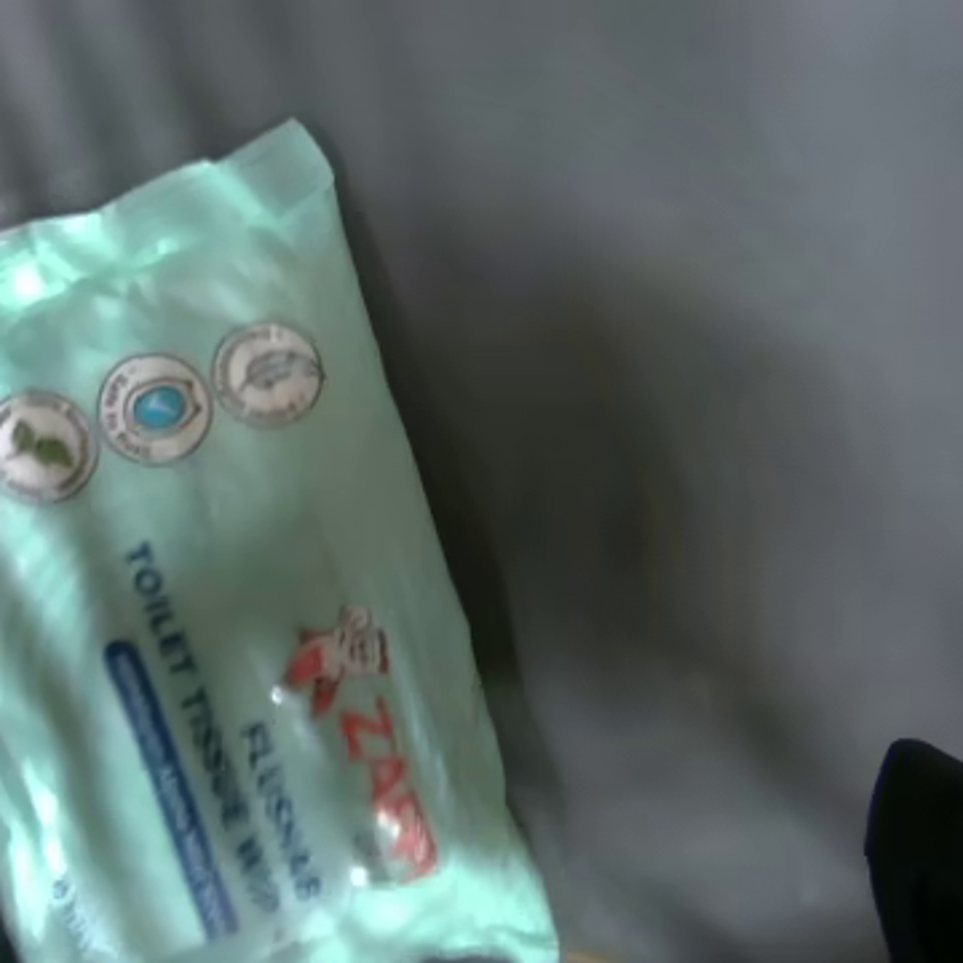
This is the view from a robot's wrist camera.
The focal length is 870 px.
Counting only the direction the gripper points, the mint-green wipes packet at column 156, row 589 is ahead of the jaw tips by 0.03 m.
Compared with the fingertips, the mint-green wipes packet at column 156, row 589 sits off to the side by 0.03 m left.
